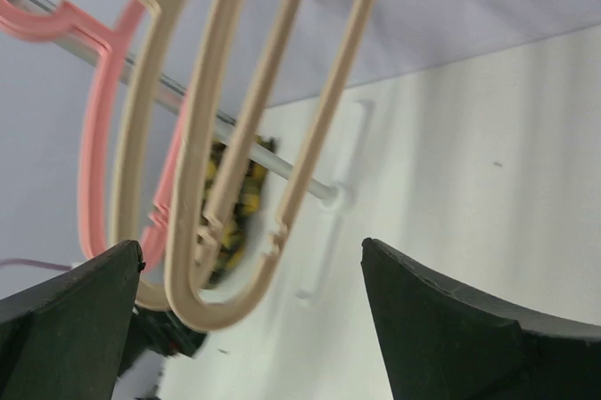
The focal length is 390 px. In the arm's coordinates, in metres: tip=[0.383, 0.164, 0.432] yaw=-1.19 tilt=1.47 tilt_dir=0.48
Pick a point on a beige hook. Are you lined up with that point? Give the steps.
Beige hook: pixel (181, 288)
Spot straight below the gripper: (527, 363)
Error right in the image ≈ -0.115 m
Error up in the image ≈ 0.022 m
Image right, in the arm's axes = (cos(yaw), sin(yaw)) = (cos(-1.19), sin(-1.19)) = (0.372, -0.928)
Image up, in the arm's axes = (-sin(yaw), cos(yaw)) = (0.928, 0.372)
Move = error right * image right + error up * image up = -0.115 * (0.372, -0.928) + 0.022 * (0.928, 0.372) = (-0.022, 0.115) m
Target = tip + move = (0.383, 0.164) + (-0.022, 0.115) = (0.361, 0.279) m
Distance to move = sqrt((-0.022)^2 + 0.115^2) = 0.117 m
Lined up (within 0.02 m)? 0.117 >= 0.02, so no
